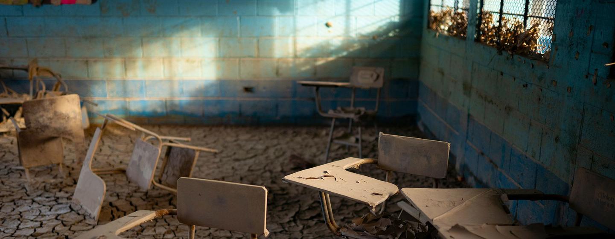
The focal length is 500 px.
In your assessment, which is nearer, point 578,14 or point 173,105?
point 578,14

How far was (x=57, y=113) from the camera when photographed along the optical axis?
13.7 feet

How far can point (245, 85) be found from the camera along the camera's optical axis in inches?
245

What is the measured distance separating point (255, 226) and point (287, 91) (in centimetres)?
427

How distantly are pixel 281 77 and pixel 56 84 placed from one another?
2548mm

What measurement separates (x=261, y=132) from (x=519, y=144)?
3385 millimetres

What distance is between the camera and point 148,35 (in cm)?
600

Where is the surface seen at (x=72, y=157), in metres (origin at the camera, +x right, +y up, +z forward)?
(-2.36, -0.38, 4.98)

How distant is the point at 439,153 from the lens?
106 inches

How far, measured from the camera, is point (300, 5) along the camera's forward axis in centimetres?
590

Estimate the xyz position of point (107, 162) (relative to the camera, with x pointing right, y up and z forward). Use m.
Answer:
(-1.95, -0.42, 4.83)

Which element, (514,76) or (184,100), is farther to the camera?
(184,100)

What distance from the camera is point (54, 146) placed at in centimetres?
430

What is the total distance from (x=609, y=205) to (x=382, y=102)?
433 cm

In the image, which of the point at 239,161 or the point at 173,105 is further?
the point at 173,105

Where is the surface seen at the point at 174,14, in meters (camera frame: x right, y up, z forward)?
(-1.59, 1.25, 5.93)

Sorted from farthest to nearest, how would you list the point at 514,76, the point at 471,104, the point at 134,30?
the point at 134,30
the point at 471,104
the point at 514,76

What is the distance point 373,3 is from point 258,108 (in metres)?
1.92

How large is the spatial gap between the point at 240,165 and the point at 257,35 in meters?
1.91

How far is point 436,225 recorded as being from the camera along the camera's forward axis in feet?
6.27

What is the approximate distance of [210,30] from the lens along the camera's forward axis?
19.7 feet

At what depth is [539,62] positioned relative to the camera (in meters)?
3.06

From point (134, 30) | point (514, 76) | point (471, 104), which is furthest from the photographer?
point (134, 30)
